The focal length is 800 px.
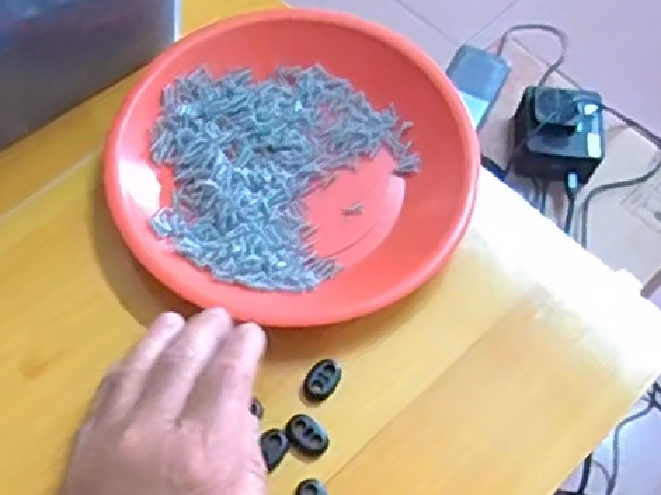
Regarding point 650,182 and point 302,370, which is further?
point 650,182

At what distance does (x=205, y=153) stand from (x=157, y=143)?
0.090 ft

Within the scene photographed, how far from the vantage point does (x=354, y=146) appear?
453 mm

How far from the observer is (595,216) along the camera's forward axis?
30.69 inches

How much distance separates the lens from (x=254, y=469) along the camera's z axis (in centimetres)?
32.3

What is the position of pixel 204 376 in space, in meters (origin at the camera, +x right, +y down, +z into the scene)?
(-0.052, 0.053, 0.324)

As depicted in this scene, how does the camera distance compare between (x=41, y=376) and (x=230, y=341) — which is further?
(x=41, y=376)

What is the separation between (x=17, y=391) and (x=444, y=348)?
0.212 meters

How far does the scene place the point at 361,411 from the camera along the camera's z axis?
38.7 cm

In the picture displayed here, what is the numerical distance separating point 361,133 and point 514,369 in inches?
6.15

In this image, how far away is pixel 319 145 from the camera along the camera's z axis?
1.479 ft

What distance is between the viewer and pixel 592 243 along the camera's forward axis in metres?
0.788

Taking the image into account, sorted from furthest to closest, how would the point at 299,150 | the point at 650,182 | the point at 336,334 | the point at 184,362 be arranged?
the point at 650,182, the point at 299,150, the point at 336,334, the point at 184,362

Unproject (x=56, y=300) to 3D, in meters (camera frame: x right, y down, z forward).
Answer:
(-0.143, 0.028, 0.411)

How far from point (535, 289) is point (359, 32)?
0.174 metres

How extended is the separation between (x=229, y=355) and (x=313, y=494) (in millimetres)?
83

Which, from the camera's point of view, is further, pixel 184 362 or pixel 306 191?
pixel 306 191

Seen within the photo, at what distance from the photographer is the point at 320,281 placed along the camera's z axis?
0.413 m

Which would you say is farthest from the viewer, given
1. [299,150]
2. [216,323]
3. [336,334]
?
[299,150]

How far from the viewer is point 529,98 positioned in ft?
2.457

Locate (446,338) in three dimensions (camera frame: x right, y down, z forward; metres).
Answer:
(0.057, 0.045, 0.395)

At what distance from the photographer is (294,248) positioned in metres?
0.420

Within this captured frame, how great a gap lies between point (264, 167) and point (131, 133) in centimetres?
7.6
